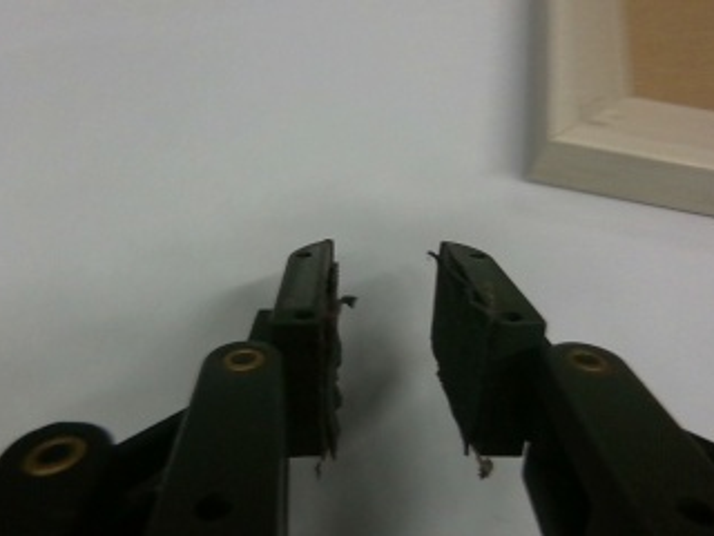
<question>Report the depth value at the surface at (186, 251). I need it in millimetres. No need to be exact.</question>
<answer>134 millimetres</answer>
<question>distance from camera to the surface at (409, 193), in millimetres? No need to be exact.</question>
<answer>148 millimetres</answer>
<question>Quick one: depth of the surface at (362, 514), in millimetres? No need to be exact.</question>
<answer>107 millimetres</answer>
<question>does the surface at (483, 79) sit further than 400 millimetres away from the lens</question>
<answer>Nope</answer>
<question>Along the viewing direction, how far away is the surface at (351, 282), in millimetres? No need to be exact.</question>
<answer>132 millimetres</answer>
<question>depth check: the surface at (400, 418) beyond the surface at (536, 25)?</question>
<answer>Nope</answer>
